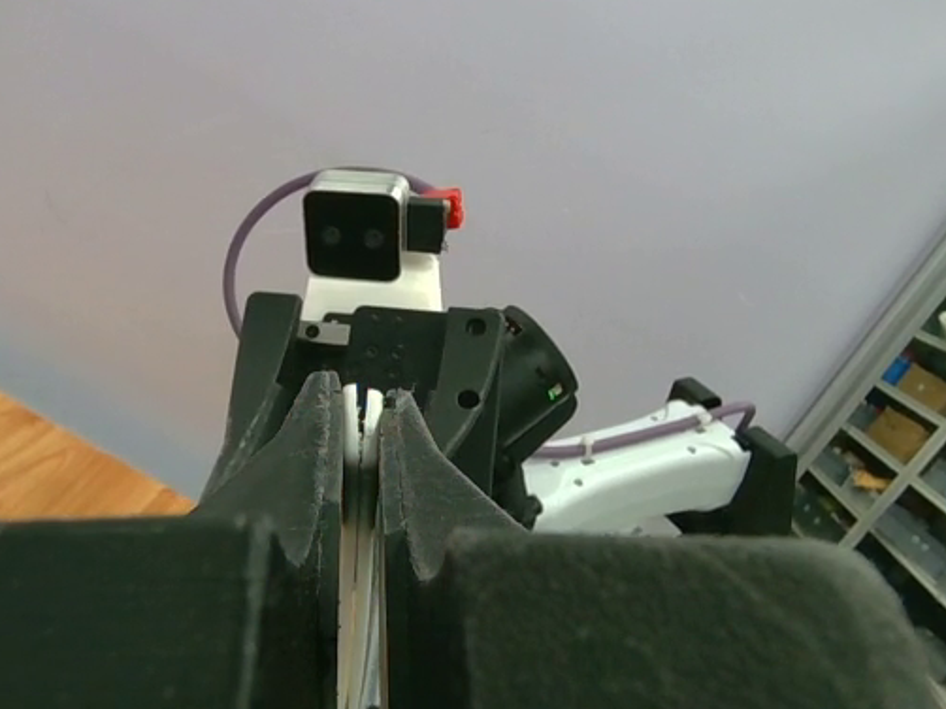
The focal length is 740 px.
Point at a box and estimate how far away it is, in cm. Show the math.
Pixel: (897, 434)
Edge pixels: (879, 418), (919, 450)
Span in pixels = √((919 − 879)² + (450 − 418)²) = 51 px
Actual span ≈ 22.6 cm
Distance from the camera = focal length × actual span ÷ span in pixels = 740 × 22.6 ÷ 51 = 327.9 cm
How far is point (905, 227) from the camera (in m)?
0.703
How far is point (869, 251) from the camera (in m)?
0.713
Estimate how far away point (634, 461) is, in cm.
44.7
